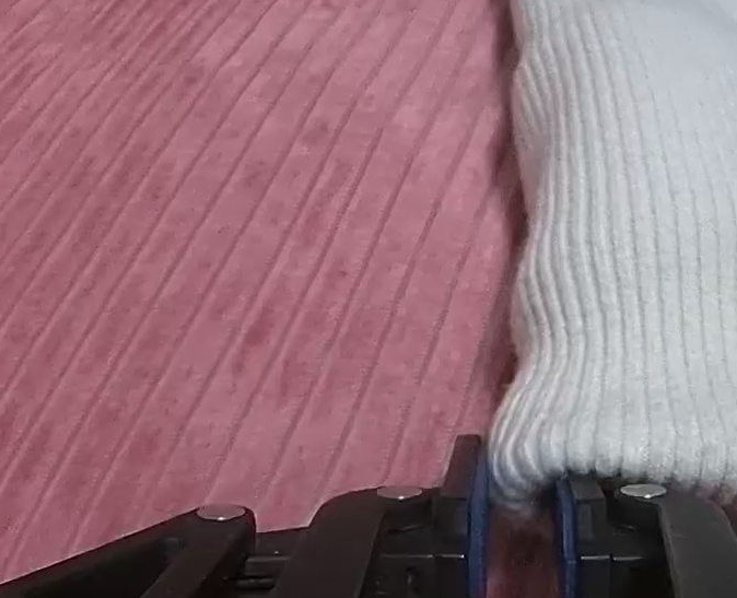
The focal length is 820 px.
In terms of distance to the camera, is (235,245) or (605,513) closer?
(605,513)

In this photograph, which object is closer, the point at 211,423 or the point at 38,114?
the point at 211,423

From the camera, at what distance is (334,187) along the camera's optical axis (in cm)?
23.9

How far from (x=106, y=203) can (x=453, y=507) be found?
16.1 cm

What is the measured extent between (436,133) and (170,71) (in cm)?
9.6

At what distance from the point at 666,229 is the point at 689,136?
0.038 metres

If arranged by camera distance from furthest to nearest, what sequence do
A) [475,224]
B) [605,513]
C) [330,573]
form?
[475,224] > [605,513] > [330,573]

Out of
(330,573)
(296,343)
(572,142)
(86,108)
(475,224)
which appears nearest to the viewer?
(330,573)

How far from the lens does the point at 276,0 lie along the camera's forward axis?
0.966 ft

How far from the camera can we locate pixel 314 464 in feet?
0.613

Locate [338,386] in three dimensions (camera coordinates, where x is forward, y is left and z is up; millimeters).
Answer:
(200, 8, -21)

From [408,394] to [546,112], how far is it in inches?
3.12

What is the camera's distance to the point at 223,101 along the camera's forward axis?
0.855 ft

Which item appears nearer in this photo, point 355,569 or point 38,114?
point 355,569

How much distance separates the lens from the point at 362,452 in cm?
18.9

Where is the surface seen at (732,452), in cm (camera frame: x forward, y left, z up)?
(11.8, -5.6, -2.5)

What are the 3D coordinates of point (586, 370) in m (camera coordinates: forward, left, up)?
(0.135, -0.037, -0.012)

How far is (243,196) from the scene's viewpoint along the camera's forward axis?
23.6 centimetres

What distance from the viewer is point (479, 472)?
0.411 feet

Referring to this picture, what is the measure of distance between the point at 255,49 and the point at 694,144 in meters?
0.162

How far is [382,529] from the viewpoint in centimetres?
10.0

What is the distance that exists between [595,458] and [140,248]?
0.147 meters

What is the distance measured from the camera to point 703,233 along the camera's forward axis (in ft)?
0.502
